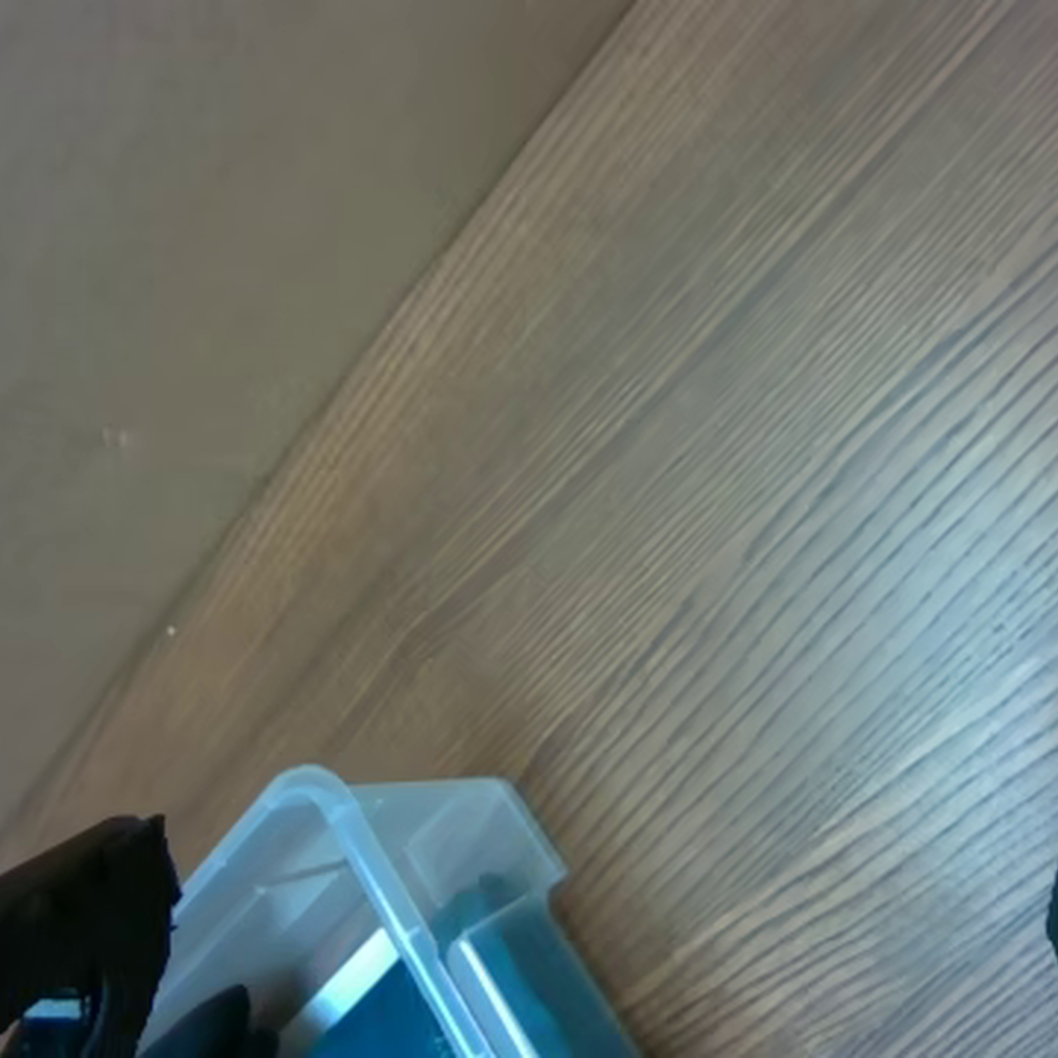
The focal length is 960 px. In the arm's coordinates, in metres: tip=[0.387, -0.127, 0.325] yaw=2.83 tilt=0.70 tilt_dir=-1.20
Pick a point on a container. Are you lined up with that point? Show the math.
Container: pixel (368, 886)
Spot straight below the gripper: (1000, 682)
Error right in the picture ≈ -0.217 m
Error up in the picture ≈ -0.078 m
Picture right, in the arm's axes = (cos(yaw), sin(yaw)) = (cos(2.83), sin(2.83)) = (-0.952, 0.307)
Picture up, in the arm's axes = (-sin(yaw), cos(yaw)) = (-0.307, -0.952)
Move = error right · picture right + error up · picture up = -0.217 · (-0.952, 0.307) + (-0.078) · (-0.307, -0.952) = (0.231, 0.008) m
Goal = tip + move = (0.387, -0.127) + (0.231, 0.008) = (0.618, -0.119) m
Length of the move = √(0.231² + 0.008²) = 0.231 m
Lined up (within 0.02 m)? 0.231 ≥ 0.02, so no
